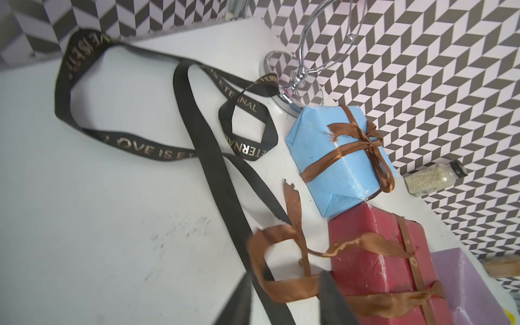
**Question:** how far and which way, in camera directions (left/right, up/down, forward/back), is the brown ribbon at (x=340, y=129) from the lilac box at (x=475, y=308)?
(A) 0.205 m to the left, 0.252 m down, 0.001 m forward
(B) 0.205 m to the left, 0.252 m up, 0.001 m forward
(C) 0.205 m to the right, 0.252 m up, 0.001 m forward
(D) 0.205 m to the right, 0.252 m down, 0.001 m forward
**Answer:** B

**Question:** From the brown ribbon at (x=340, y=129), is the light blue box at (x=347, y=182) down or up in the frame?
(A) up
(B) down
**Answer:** B

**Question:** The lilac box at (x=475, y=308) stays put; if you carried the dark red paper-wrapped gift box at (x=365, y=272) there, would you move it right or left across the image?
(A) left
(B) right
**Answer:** B

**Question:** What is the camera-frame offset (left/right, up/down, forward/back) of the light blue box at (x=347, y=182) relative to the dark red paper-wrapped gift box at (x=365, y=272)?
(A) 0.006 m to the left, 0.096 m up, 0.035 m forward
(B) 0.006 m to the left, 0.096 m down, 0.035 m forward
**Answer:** A

